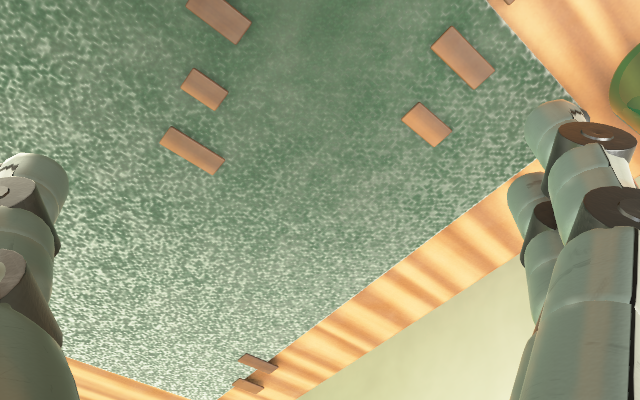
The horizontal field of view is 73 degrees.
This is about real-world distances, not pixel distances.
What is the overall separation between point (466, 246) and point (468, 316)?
113.0 cm

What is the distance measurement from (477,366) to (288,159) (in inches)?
48.44

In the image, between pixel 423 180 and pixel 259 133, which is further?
pixel 423 180

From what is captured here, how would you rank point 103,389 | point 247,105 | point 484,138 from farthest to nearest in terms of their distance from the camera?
point 103,389, point 484,138, point 247,105

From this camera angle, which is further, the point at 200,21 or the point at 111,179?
the point at 111,179

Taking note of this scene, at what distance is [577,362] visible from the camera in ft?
0.16

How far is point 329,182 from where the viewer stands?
374 millimetres

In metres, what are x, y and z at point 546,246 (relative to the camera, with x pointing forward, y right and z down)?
(0.104, 0.055, 0.011)

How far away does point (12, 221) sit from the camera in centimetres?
9.3

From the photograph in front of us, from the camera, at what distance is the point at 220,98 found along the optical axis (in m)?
0.32

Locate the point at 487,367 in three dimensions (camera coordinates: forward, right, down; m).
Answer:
(1.305, 0.507, 0.507)

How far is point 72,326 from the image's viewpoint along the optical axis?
48.9 centimetres

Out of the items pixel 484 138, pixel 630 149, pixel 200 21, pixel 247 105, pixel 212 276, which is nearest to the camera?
pixel 630 149

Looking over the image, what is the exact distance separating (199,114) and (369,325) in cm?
32.1

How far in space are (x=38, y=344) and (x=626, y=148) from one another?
11.8cm

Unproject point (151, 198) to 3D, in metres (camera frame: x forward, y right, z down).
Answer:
(0.380, -0.148, -0.001)

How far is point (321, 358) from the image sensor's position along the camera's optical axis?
21.86 inches

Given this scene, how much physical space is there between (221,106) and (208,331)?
28.8 centimetres

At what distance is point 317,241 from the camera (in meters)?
0.42

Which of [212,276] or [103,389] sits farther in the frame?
[103,389]

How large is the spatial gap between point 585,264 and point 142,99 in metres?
0.32

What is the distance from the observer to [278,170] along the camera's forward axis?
1.199 ft

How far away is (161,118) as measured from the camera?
1.093 ft
